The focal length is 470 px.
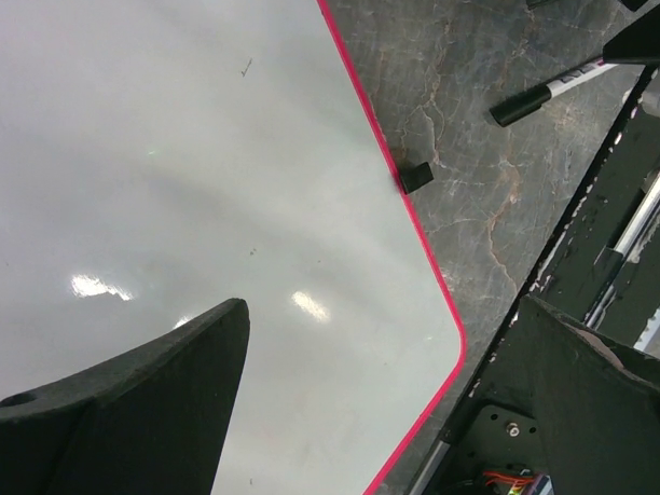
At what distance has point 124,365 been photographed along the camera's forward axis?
0.326ft

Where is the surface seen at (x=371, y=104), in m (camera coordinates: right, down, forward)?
(0.028, -0.095, 0.307)

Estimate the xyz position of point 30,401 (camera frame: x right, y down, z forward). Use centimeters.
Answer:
(-4.7, 2.5, 8.0)

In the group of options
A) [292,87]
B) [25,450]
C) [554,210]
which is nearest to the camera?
[25,450]

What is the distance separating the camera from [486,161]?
0.321 meters

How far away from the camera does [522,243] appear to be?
340mm

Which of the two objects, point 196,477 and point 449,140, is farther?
point 449,140

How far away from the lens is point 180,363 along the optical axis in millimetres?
106

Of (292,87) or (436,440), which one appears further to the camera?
(436,440)

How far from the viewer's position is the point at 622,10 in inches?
11.64

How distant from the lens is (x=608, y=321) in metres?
0.359

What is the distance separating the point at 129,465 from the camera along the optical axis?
87 mm

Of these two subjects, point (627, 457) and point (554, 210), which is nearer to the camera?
point (627, 457)

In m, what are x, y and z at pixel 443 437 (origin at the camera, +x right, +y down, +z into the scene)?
(0.098, 0.162, 0.388)

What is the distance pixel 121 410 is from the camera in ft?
0.278

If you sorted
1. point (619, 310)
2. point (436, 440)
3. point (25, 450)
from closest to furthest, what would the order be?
point (25, 450), point (619, 310), point (436, 440)

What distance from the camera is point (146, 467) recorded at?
0.092 metres

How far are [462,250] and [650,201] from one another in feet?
0.508

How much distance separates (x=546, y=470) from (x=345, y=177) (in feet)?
1.075

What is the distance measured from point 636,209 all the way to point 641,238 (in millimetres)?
24

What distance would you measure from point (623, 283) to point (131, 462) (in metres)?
0.377

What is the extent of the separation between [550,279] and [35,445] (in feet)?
1.161
